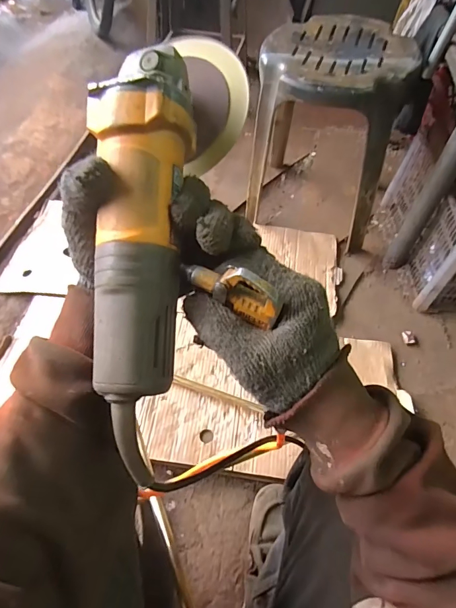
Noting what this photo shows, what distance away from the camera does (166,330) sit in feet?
0.888

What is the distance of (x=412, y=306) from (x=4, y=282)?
985 mm

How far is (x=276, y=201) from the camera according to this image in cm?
116.5

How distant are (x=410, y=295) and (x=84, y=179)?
891 mm

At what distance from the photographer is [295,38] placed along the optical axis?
81.8cm

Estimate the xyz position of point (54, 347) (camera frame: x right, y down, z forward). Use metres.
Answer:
(-0.129, 0.032, 0.290)

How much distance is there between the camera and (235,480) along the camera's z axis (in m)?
0.723

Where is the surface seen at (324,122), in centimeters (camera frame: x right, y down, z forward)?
(34.8, -65.6, 141.1)

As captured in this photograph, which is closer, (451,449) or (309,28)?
(451,449)

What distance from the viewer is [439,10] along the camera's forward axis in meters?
0.818

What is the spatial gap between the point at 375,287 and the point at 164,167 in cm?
81.4

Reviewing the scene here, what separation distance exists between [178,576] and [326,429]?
1.167 feet

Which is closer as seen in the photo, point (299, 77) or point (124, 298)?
point (124, 298)

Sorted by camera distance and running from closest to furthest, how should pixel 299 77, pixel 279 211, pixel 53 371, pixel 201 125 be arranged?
1. pixel 53 371
2. pixel 201 125
3. pixel 299 77
4. pixel 279 211

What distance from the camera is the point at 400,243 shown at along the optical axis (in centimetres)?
94.3

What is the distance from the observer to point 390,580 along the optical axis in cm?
25.7

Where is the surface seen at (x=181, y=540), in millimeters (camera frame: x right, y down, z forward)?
(-80, 405, 667)

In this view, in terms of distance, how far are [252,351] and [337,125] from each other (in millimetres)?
1341

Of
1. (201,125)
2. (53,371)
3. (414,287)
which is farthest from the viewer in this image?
(414,287)

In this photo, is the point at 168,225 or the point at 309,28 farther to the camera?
the point at 309,28

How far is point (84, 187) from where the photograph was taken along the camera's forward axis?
0.831 ft

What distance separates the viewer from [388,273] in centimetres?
99.6

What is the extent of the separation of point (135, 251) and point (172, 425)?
1.801ft
